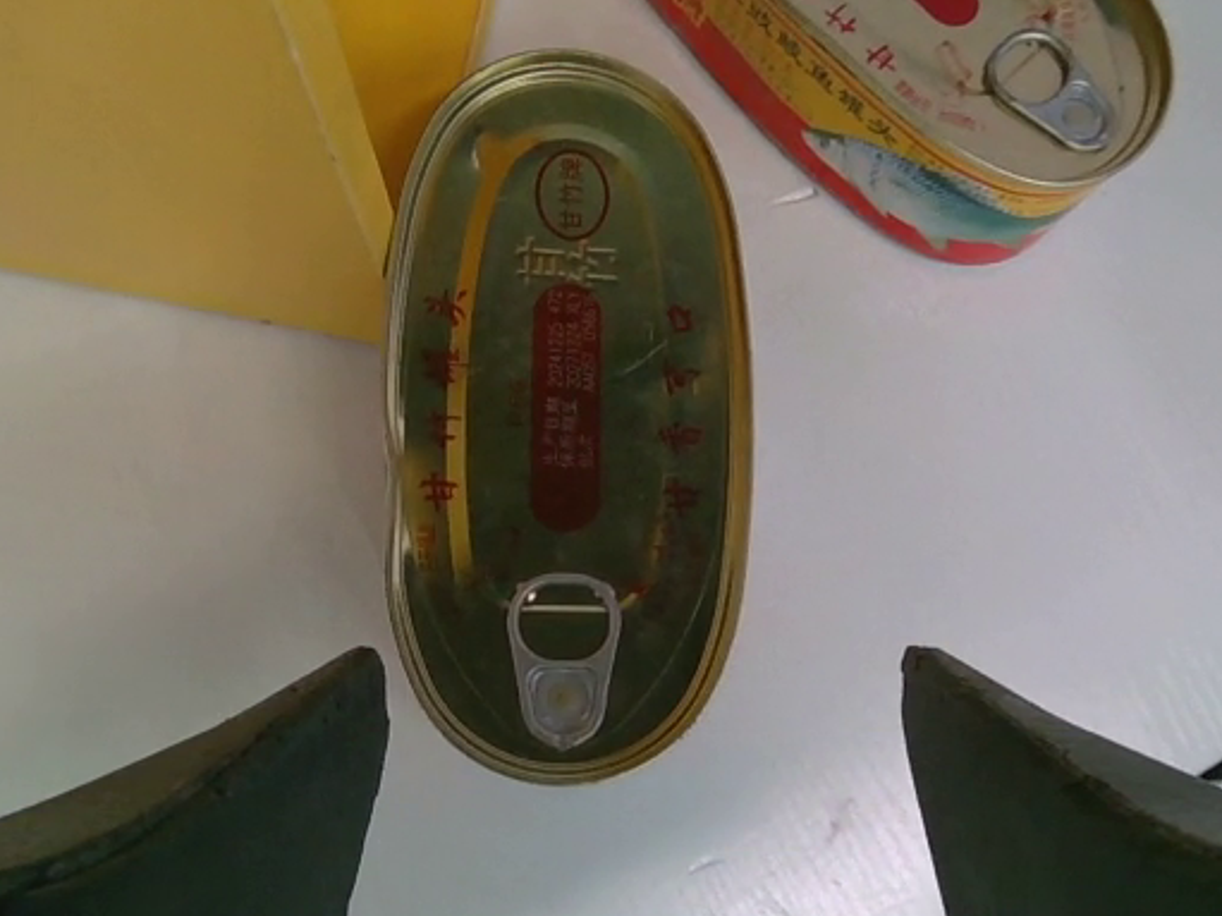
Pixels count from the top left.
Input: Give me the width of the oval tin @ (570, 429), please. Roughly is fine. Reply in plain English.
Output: The oval tin @ (570, 429) is roughly 71 mm across.
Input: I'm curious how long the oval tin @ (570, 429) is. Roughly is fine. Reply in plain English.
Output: The estimated length of the oval tin @ (570, 429) is 147 mm.
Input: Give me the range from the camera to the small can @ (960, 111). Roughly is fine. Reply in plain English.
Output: The distance from the camera to the small can @ (960, 111) is 204 mm.
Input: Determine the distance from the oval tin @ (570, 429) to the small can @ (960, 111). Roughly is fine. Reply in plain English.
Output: The estimated distance from the small can @ (960, 111) to the oval tin @ (570, 429) is 114 mm.
